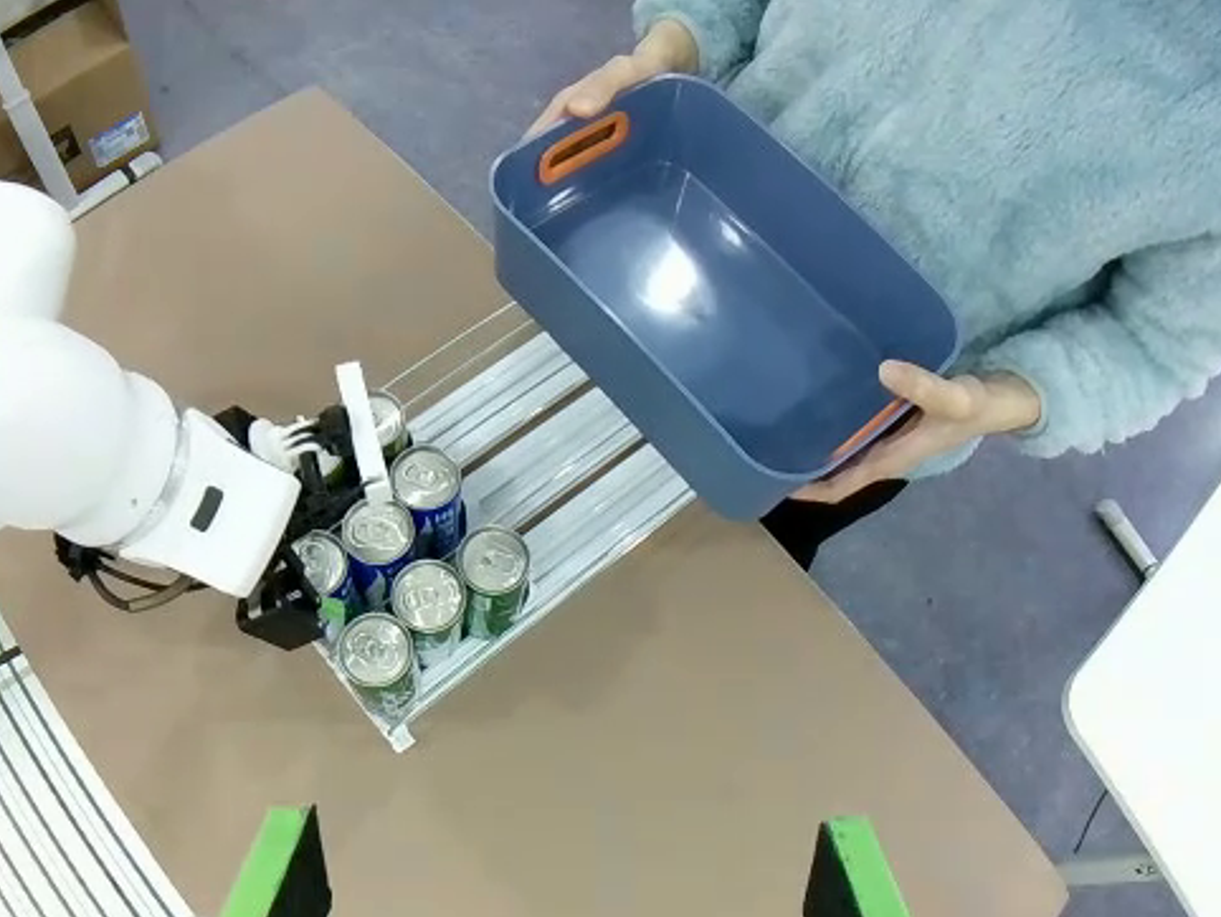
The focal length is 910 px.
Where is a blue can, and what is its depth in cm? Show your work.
Location: (378, 530)
Edge pixels: (348, 554), (414, 554)
Span in pixels = 414 - 348 = 66 px
Real span ≈ 4.6 cm
Depth = focal length · real span / span in pixels = 910 · 4.6 / 66 = 63.4 cm
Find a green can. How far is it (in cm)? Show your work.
Location: (378, 647)
Edge pixels: (354, 685), (412, 644)
Span in pixels = √((412 - 354)² + (685 - 644)²) = 71 px
Real span ≈ 4.8 cm
Depth = focal length · real span / span in pixels = 910 · 4.8 / 71 = 61.5 cm
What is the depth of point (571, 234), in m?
0.624
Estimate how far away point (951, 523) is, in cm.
184.7
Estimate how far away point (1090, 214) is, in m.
0.482
